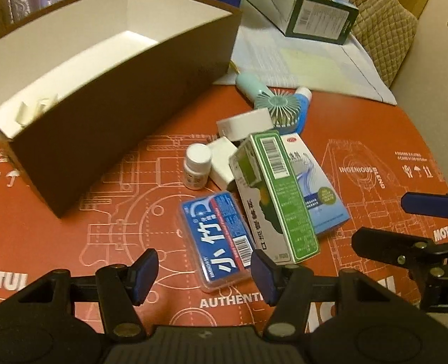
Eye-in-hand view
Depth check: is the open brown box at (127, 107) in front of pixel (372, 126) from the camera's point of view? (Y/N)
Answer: Y
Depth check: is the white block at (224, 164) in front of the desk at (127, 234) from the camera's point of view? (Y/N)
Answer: N
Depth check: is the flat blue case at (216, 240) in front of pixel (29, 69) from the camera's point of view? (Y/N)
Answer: Y
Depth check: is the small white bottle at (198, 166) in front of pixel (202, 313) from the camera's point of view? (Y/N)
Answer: N
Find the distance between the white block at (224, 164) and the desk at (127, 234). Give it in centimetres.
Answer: 12.2
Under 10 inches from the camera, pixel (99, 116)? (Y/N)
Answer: Y
